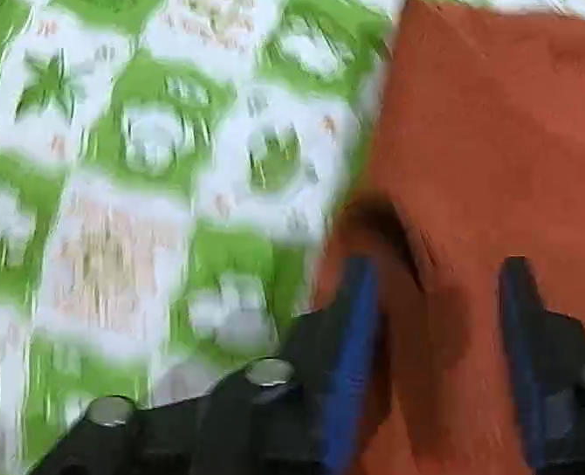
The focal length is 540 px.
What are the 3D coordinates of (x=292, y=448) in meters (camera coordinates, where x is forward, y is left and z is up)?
(0.078, 0.002, -0.032)

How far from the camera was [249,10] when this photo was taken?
17.8 centimetres

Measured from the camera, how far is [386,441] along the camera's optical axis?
5.86 inches

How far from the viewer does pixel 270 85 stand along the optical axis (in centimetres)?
17.6

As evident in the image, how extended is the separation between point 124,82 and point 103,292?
6.8 centimetres

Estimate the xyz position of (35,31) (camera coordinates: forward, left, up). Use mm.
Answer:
(166, 96, 65)

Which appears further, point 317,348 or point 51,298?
point 51,298

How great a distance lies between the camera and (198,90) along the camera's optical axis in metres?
0.174

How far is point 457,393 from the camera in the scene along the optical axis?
150 millimetres

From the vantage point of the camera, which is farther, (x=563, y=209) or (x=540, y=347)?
(x=563, y=209)

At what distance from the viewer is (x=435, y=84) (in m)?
0.173

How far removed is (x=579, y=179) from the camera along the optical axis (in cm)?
17.8

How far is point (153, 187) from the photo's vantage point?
0.543ft

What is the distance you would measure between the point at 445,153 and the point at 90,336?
0.415ft

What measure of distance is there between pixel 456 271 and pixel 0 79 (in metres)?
0.163

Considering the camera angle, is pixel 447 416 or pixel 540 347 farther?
pixel 447 416

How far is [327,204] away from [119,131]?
72 millimetres

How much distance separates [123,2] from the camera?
174 millimetres

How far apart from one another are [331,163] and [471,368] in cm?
7.8

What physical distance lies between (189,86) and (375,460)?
0.130 meters

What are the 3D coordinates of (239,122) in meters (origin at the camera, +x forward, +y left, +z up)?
(0.174, 0.018, 0.037)
